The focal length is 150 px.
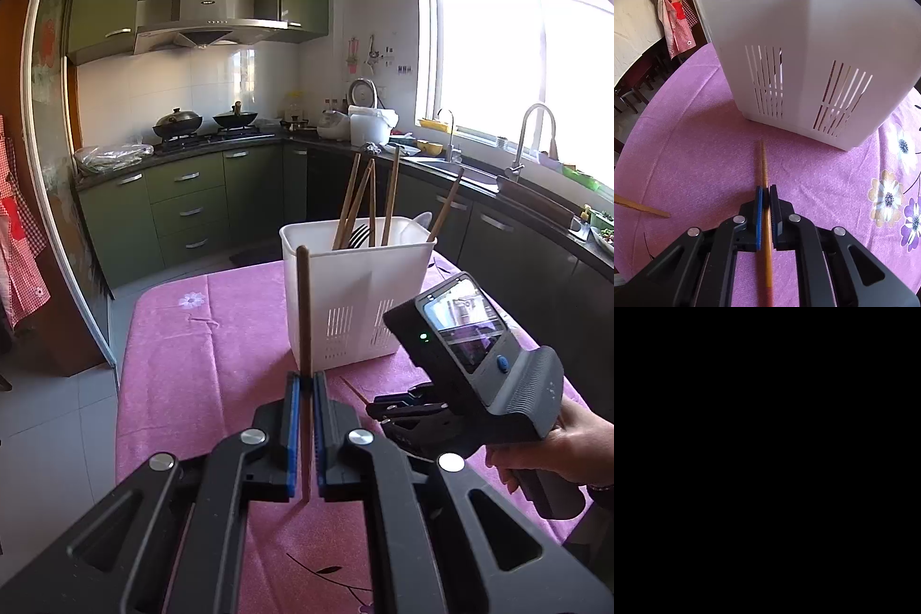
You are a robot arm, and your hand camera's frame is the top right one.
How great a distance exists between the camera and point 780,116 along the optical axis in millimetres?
132

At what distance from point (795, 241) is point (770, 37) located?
110mm

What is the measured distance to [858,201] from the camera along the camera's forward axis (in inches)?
4.71

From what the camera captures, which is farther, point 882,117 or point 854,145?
point 854,145

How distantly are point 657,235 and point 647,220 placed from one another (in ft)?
0.086

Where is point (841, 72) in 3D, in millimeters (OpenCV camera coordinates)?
(42, -45, 65)

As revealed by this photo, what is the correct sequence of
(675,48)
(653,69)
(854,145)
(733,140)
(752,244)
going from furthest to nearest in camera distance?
(653,69)
(675,48)
(733,140)
(854,145)
(752,244)

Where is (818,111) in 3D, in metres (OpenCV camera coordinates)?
(0.039, -0.033, 0.104)

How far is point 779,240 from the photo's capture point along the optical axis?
6.5cm

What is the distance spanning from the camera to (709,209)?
0.420 feet

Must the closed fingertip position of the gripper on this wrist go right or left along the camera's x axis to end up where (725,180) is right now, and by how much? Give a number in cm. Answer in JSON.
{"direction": "left", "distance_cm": 4.0}

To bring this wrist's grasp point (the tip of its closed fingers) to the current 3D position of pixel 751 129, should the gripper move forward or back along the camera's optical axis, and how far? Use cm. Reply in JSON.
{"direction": "forward", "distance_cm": 3.2}

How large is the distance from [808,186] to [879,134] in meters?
0.123

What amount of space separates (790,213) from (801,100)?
0.262 feet

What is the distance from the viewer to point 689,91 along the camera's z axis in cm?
20.2

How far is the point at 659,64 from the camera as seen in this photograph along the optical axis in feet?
3.878

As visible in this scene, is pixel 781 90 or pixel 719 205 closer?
pixel 781 90

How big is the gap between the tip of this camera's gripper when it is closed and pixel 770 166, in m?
0.029

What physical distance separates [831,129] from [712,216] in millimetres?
136

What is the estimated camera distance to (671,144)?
0.533 feet

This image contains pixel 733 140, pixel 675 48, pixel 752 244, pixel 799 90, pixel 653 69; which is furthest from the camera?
pixel 653 69

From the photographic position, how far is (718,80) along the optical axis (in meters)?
0.205

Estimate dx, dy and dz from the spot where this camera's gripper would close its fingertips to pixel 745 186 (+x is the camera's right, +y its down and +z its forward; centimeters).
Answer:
(-1.9, -0.7, 0.7)

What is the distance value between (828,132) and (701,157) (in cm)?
13.4

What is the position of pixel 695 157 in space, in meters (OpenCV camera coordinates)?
(-0.082, 0.004, 0.152)

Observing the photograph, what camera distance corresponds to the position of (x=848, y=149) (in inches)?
5.36

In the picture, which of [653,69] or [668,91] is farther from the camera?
[653,69]
